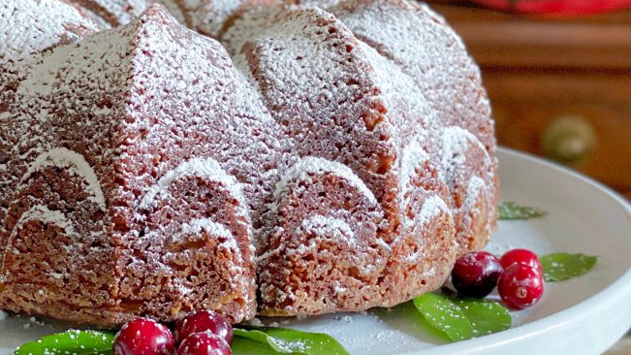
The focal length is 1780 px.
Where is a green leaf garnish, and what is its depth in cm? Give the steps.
Pixel: (287, 345)
Endpoints: (233, 341), (350, 354)
Size in the image = sqrt((350 - 233)^2 + (354 - 341)^2) = 118 px
True size: about 3.9 cm
Distance from the camera = focal length * true size / size in the image = 1780 * 3.9 / 118 = 58.8 cm
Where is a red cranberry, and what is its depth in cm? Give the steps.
Pixel: (142, 343)
Endpoints: (114, 347), (173, 340)
Size in the image = sqrt((173 - 114)^2 + (347 - 340)^2) = 59 px
True size: about 1.9 cm
Distance from the camera = focal length * true size / size in the image = 1780 * 1.9 / 59 = 57.3 cm
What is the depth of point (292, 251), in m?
0.619
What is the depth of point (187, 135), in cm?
61.1
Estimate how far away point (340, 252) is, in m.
0.622
